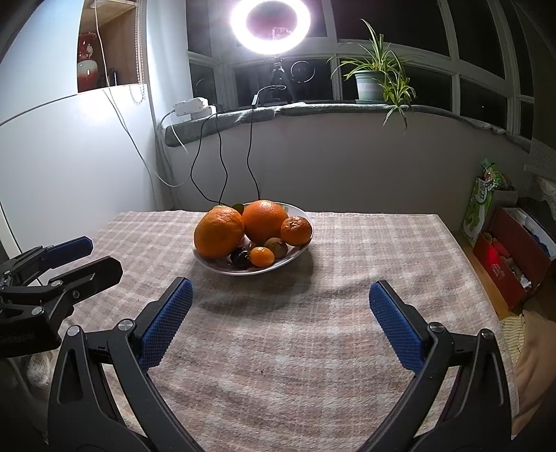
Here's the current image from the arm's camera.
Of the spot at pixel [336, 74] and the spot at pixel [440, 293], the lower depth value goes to the spot at pixel [440, 293].
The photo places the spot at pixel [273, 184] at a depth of 69cm.
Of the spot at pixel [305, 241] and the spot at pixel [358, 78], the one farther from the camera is the spot at pixel [358, 78].
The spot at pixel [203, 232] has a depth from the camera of 25cm.
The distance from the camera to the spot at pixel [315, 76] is 112cm.
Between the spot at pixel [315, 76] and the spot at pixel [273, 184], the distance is 93cm.
